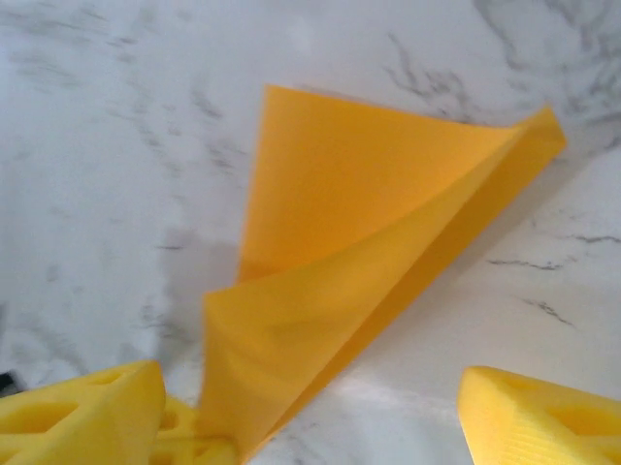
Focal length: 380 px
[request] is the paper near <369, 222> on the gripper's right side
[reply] yes
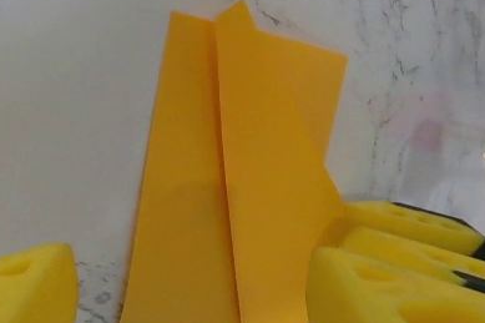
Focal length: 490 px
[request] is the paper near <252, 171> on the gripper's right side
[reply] yes
